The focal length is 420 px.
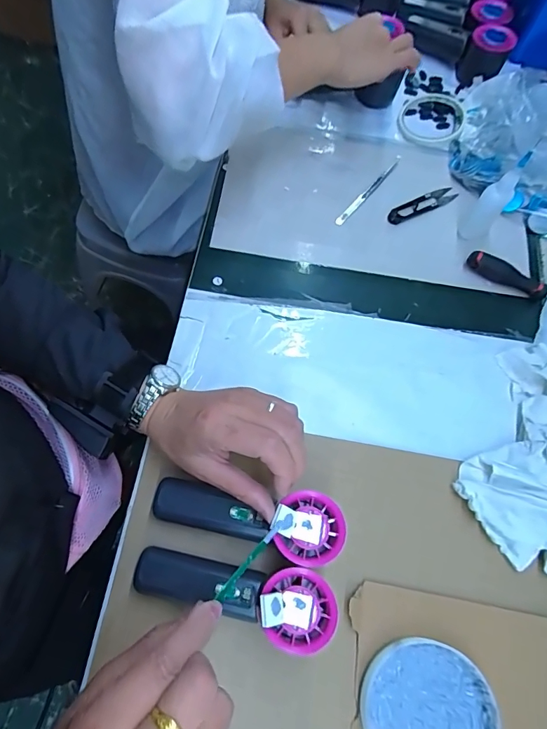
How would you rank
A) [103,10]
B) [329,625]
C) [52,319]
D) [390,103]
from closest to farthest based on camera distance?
[329,625], [52,319], [103,10], [390,103]

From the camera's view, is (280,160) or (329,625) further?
(280,160)

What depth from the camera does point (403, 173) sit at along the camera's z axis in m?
0.579

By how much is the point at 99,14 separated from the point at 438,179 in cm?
44.1

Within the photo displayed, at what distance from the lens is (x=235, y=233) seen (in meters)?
0.511

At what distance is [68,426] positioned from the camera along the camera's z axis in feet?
1.215

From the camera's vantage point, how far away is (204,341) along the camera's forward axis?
0.445 meters

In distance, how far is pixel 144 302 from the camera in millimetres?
884

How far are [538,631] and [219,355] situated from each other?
37.1cm

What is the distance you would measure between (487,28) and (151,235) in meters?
0.555

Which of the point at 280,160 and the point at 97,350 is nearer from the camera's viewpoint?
the point at 97,350

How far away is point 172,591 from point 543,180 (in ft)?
2.063

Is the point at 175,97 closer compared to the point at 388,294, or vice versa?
the point at 175,97

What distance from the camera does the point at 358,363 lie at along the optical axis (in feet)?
1.513

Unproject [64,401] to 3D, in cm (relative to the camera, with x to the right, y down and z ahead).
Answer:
(-19.3, 3.5, 36.8)

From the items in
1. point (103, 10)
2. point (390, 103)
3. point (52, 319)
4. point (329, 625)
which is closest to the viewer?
point (329, 625)

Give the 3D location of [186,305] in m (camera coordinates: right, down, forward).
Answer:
(-0.097, -0.062, 0.458)

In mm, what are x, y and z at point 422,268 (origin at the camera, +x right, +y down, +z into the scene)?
(170, -110, 519)

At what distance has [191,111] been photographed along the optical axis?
376 mm

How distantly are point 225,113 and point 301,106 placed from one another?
0.913 feet

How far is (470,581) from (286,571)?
0.581 ft

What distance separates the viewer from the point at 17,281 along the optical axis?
33.8cm

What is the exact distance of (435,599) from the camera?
1.207 feet
